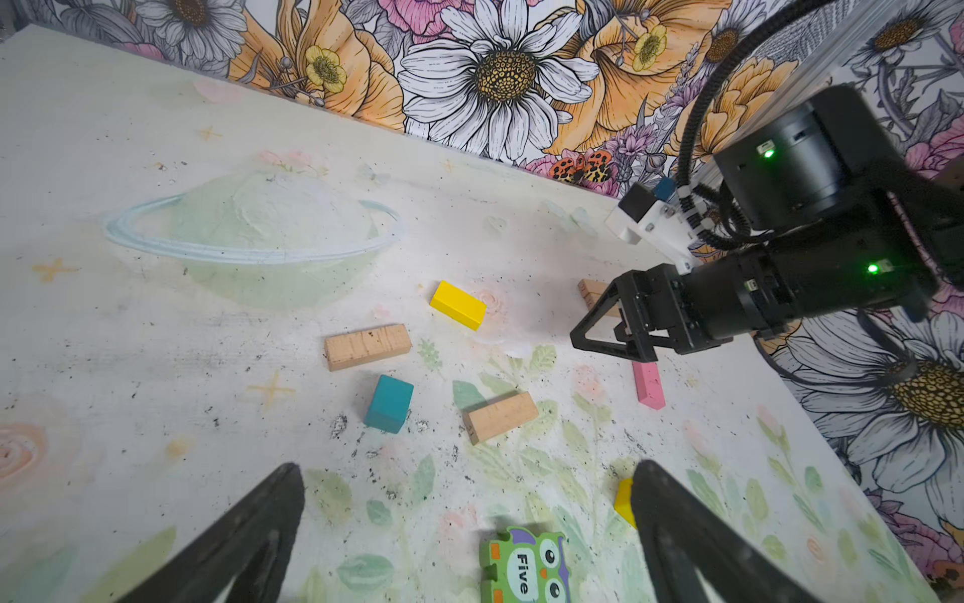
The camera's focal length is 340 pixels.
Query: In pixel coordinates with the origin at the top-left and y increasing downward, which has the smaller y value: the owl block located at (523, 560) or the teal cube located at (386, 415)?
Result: the teal cube
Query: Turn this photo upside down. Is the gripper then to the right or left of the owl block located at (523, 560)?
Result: right
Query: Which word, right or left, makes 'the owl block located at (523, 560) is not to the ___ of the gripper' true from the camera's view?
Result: left
